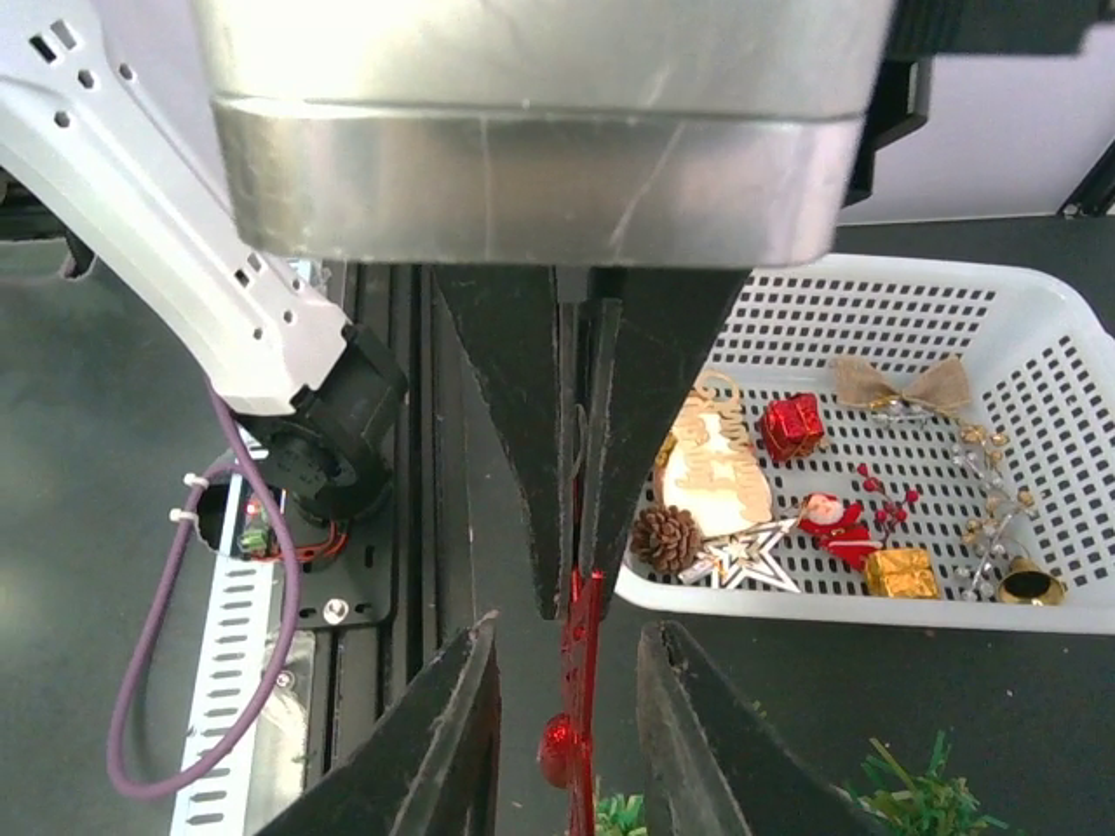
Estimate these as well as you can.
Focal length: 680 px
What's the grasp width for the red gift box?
The true width of the red gift box is 3.9 cm.
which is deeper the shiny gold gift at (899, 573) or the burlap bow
Of the two, the shiny gold gift at (899, 573) and the burlap bow, the farther is the burlap bow.
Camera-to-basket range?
The z-distance from the camera to the basket is 48.9 cm.
